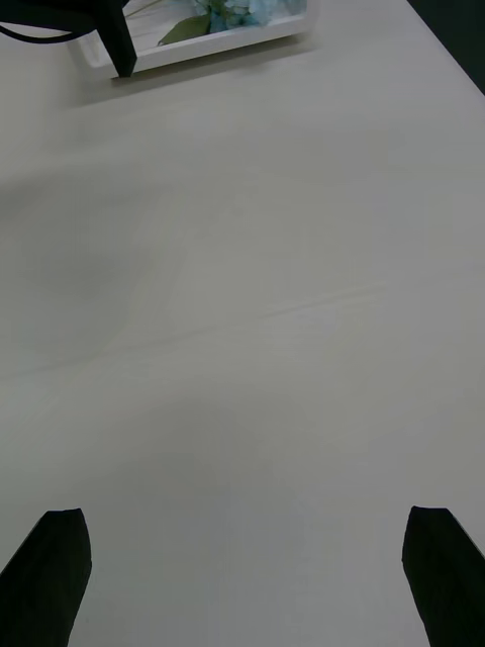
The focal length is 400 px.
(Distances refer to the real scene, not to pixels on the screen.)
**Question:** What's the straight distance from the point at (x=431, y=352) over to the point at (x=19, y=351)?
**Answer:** 41.1 centimetres

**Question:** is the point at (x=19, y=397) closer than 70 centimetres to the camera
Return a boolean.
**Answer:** true

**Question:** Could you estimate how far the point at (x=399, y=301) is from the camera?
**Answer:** 39.1 centimetres

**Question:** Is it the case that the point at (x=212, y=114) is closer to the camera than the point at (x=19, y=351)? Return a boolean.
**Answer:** false

